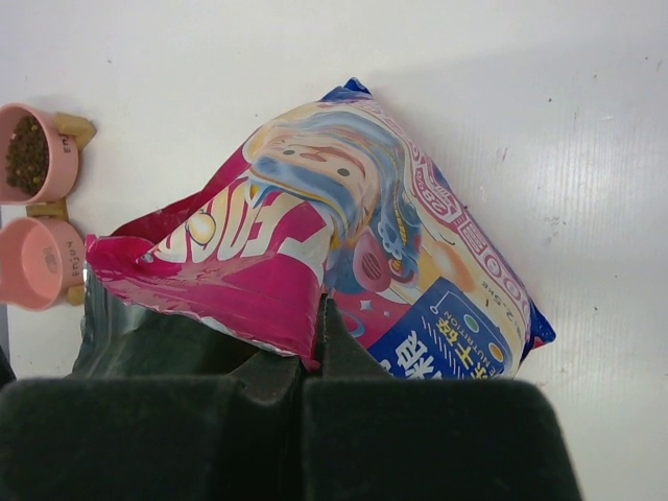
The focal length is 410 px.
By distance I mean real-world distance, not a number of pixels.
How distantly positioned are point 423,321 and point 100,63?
55.6 cm

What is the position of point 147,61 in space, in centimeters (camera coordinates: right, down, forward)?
(-23.7, -23.9, 50.7)

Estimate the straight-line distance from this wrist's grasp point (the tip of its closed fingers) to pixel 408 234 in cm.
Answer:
11.4

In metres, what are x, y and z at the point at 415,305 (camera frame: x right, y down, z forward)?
(0.041, 0.027, 0.213)

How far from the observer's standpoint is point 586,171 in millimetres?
368

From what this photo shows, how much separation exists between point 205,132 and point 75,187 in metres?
0.226

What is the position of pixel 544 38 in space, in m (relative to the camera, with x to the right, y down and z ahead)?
(0.188, -0.194, 0.367)

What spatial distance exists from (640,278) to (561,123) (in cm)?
15.6

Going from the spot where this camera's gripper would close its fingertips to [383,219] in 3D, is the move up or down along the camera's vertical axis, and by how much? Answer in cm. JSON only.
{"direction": "up", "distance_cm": 3.8}

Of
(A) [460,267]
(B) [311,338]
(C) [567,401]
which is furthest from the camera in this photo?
(C) [567,401]

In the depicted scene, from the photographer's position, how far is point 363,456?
3.0cm

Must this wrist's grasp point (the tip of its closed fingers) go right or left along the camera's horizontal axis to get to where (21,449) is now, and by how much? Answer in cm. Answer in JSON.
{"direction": "left", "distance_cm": 1.8}

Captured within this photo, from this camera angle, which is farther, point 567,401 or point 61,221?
point 61,221

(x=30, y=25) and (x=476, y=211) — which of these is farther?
(x=30, y=25)

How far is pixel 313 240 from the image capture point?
0.139 meters

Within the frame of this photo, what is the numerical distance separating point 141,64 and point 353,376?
562mm

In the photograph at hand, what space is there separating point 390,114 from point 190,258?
1.071ft

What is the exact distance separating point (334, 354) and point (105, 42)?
60.3 centimetres

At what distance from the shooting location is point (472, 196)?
40.1 centimetres

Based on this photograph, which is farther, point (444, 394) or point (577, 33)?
point (577, 33)

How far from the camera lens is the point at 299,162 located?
0.174 metres

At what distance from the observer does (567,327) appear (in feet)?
1.266

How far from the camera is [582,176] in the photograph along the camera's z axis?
14.51 inches

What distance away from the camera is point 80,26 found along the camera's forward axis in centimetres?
53.5

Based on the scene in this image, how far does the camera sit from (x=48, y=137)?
0.502m

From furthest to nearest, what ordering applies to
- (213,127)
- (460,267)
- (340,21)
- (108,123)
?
(108,123)
(213,127)
(340,21)
(460,267)

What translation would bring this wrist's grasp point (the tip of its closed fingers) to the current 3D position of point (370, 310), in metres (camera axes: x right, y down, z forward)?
(0.021, 0.007, 0.038)
